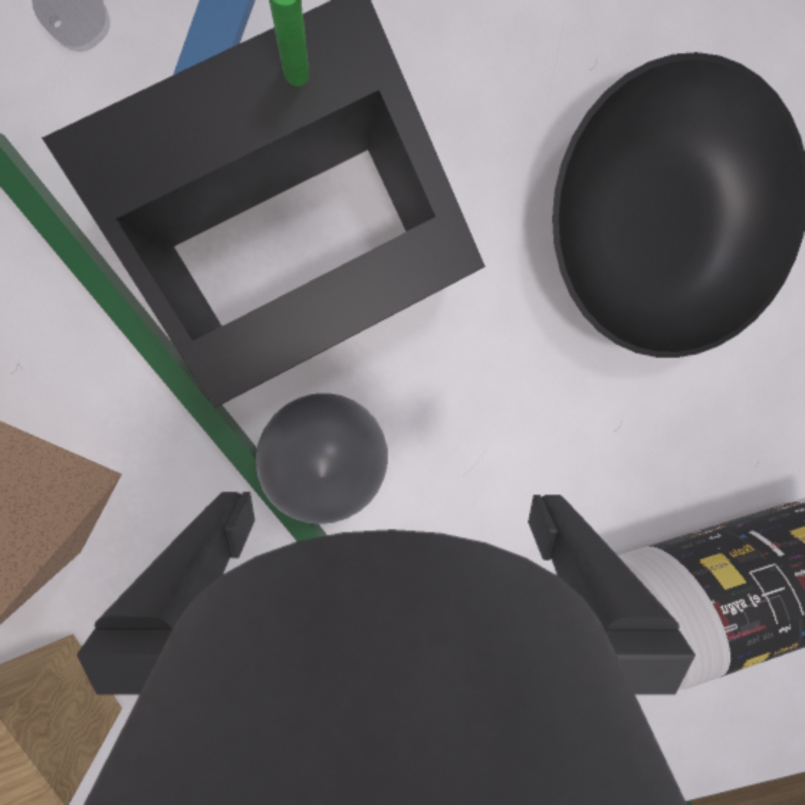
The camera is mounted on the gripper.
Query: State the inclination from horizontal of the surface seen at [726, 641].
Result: 11°
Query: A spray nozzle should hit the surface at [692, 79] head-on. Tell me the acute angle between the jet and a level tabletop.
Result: 38°
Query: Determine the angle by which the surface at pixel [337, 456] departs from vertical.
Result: 68°
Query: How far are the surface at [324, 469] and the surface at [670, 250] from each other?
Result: 0.207 m
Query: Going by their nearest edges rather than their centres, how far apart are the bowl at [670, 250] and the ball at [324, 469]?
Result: 0.105 m
